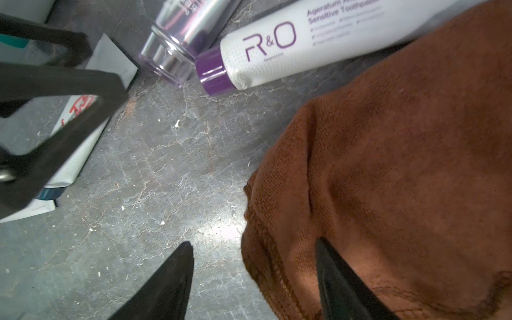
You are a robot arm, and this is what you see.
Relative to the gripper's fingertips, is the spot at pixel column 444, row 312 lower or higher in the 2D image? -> Lower
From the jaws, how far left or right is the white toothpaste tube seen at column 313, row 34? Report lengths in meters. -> Right: 0.034 m
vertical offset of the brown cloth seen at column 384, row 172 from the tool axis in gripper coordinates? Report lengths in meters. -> Up: 0.037 m
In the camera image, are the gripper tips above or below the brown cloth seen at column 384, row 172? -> Below
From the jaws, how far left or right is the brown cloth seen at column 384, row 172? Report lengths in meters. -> Right: 0.072 m
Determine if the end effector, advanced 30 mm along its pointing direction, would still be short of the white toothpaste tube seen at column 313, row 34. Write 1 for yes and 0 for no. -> 1
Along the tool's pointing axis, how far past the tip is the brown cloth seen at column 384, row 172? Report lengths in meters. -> 0.022 m
